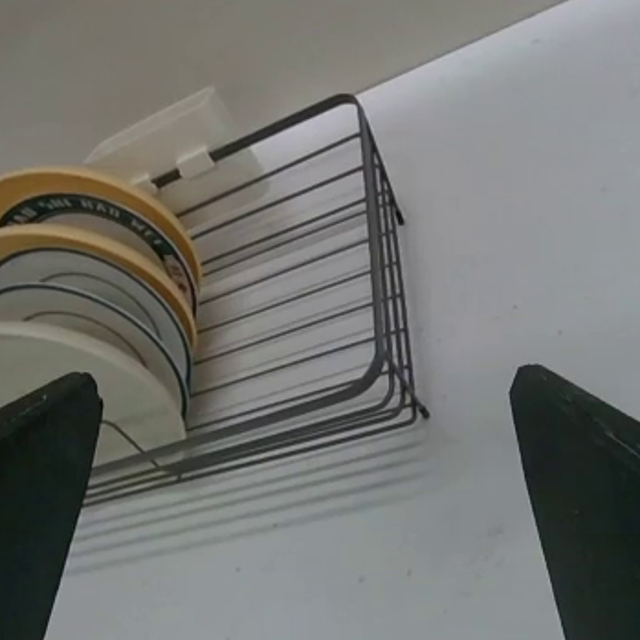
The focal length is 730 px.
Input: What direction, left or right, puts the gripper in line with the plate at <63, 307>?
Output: Going by the photo, left.
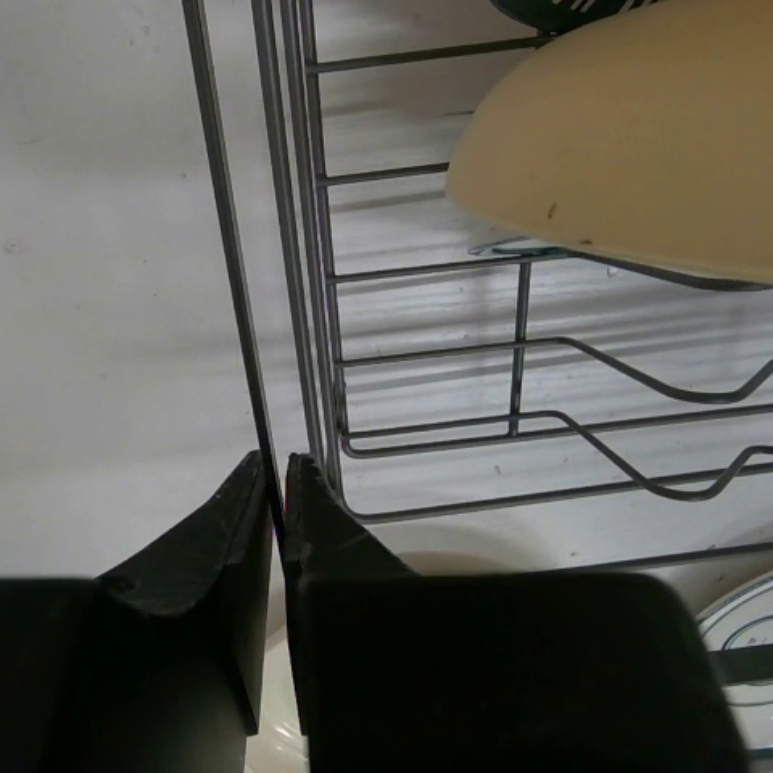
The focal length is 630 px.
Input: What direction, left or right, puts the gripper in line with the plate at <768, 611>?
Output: Going by the photo, right.
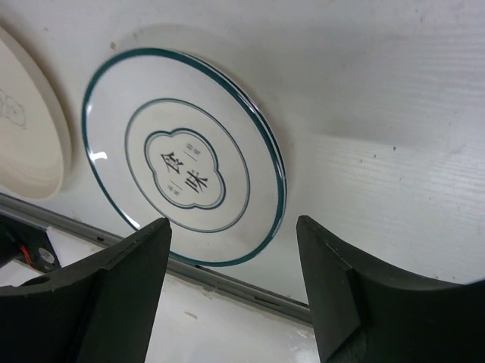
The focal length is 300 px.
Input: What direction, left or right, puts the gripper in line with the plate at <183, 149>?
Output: Going by the photo, left.
